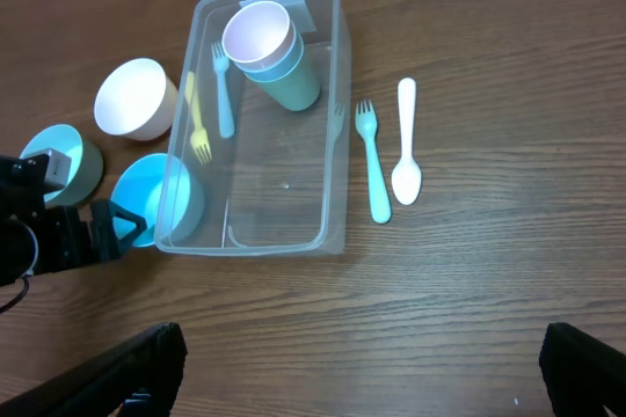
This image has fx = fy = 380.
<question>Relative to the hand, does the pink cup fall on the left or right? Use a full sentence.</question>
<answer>The pink cup lies to the gripper's left.</answer>
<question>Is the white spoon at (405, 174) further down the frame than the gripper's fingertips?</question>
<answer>No.</answer>
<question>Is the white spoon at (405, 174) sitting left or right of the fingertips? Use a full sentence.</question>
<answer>In the photo, the white spoon is found to the right of the gripper.</answer>
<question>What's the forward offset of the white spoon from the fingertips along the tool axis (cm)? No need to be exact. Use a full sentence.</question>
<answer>Moving straight along its axis, the tool tip reaches the level of the white spoon after 33 cm.</answer>
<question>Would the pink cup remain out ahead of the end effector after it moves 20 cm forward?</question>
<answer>yes</answer>
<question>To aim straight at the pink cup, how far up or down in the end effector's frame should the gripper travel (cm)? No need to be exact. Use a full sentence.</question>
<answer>Relative to where the jaws point in the wrist view, the pink cup is 7 cm up.</answer>
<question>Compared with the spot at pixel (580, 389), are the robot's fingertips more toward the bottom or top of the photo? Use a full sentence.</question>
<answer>The robot's fingertips are closer to the top edge than the spot at pixel (580, 389).</answer>
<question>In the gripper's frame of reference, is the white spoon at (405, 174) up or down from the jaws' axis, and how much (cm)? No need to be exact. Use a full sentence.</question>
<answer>In the tool frame, the vertical correction needed to align with the white spoon at (405, 174) is 7 cm down.</answer>
